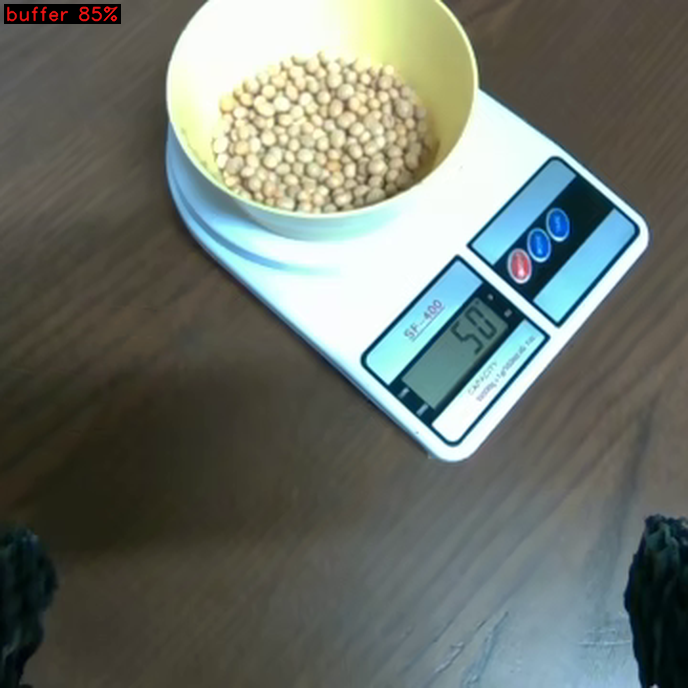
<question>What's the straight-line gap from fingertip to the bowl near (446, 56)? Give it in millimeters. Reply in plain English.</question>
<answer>The bowl near (446, 56) is 223 millimeters away.</answer>
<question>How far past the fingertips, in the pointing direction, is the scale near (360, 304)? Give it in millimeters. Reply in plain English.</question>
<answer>Around 180 millimeters to go.</answer>
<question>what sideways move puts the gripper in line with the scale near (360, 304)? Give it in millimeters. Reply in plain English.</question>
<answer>Should be 7 millimeters to the right.</answer>
